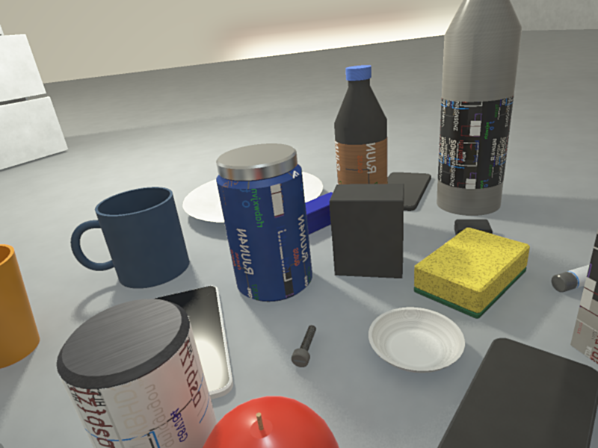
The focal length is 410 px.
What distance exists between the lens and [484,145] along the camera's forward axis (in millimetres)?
529

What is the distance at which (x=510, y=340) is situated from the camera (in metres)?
0.343

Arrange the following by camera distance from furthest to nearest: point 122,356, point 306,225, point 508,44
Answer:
1. point 508,44
2. point 306,225
3. point 122,356

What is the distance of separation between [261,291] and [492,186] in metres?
0.348

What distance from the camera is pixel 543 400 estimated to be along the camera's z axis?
11.37 inches

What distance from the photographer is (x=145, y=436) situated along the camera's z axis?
228mm

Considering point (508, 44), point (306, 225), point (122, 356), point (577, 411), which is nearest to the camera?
point (122, 356)

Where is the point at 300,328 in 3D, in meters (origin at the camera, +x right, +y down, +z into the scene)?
(0.002, 0.100, 0.395)

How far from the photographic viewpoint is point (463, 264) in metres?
0.407

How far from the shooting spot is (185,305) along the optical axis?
43.5 centimetres

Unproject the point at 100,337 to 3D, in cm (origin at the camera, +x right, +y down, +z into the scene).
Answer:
(-11.5, 6.6, 23.9)

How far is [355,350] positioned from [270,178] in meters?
0.172

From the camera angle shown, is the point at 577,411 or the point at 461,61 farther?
the point at 461,61

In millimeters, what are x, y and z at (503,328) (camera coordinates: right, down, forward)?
(182, 94, 368)

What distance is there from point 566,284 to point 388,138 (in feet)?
2.101

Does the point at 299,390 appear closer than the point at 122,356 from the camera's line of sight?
No

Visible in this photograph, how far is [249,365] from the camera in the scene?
359mm

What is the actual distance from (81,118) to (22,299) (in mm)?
1610

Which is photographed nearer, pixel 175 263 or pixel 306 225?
pixel 306 225

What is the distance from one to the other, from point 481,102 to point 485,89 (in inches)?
0.63

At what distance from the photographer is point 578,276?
40.0cm

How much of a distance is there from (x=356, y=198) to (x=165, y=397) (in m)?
0.271

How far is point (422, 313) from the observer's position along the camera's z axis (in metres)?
0.376
